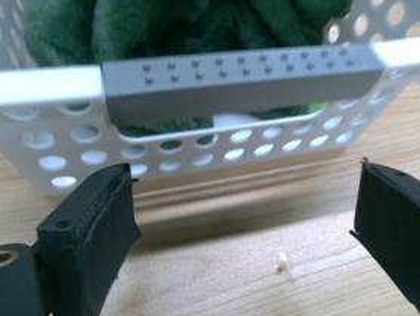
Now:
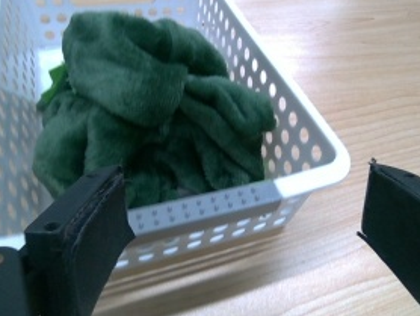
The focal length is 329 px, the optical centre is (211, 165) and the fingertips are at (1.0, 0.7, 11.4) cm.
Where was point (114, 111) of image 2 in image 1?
out of view
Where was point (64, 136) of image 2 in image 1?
out of view
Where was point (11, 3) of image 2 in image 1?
out of view
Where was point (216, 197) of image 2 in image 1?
[290, 54]
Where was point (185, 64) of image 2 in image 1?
out of view
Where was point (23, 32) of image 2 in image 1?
out of view
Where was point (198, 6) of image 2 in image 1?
out of view
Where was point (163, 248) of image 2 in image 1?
[195, 153]
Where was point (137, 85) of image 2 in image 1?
out of view
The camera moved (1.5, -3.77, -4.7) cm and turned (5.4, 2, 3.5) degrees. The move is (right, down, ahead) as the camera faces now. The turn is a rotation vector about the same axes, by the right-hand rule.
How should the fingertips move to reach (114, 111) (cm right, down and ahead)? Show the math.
In image 1: out of view, so can't triangulate
Depth: about 16.7 cm
Right of the camera = (x - centre x) * depth / focal length = (114 - 211) * 16.7 / 329 = -4.9 cm
Down from the camera = (y - centre y) * depth / focal length = (111 - 165) * 16.7 / 329 = -2.7 cm
Offset = (right, down, depth) - fingertips = (-4.9, -2.7, 16.7) - (1.0, 0.7, 11.4) = (-5.9, -3.4, 5.3) cm
Is that point where the fingertips would close? no
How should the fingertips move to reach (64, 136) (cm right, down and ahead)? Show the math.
In image 1: out of view, so can't triangulate
Depth: about 17.9 cm
Right of the camera = (x - centre x) * depth / focal length = (64 - 211) * 17.9 / 329 = -8.0 cm
Down from the camera = (y - centre y) * depth / focal length = (136 - 165) * 17.9 / 329 = -1.6 cm
Offset = (right, down, depth) - fingertips = (-8.0, -1.6, 17.9) - (1.0, 0.7, 11.4) = (-9.0, -2.3, 6.5) cm
Is that point where the fingertips would close? no
